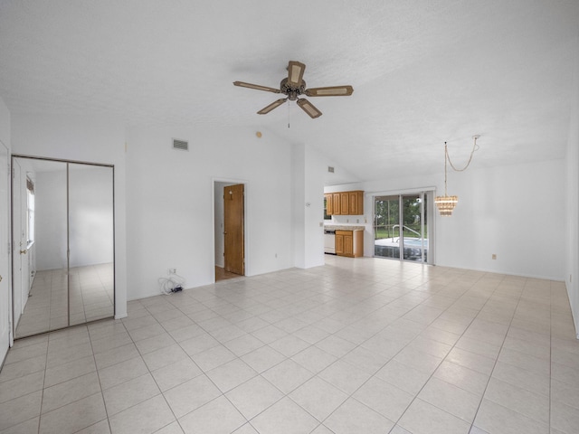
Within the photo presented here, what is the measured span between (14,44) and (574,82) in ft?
18.7

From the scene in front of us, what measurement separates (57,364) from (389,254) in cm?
794

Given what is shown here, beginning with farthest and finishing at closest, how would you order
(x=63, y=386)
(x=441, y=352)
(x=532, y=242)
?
(x=532, y=242) → (x=441, y=352) → (x=63, y=386)

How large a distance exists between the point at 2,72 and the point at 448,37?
4.16m

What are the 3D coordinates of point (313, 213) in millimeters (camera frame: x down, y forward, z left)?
(-84, 6746, -636)

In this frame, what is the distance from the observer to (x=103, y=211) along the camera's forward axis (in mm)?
3393

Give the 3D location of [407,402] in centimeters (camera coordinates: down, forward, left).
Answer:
(139, 190, -88)

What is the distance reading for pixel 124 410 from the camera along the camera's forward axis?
1.83m

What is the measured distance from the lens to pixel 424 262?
23.9ft

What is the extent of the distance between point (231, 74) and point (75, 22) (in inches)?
57.8

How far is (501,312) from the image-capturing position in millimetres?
3689

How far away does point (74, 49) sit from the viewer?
2035 mm

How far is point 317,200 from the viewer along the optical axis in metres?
6.89

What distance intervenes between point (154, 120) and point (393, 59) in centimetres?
348

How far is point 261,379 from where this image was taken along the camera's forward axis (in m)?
2.19

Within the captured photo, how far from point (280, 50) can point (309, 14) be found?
547mm

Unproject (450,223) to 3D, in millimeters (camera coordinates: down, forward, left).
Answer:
(180, 6754, -4287)

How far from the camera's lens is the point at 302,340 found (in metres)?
2.87

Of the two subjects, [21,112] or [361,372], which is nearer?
[361,372]

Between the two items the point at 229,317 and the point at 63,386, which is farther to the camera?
the point at 229,317

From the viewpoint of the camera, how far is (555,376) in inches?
87.0

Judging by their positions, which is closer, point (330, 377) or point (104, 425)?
point (104, 425)

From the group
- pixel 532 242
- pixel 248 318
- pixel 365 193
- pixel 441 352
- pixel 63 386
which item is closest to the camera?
pixel 63 386
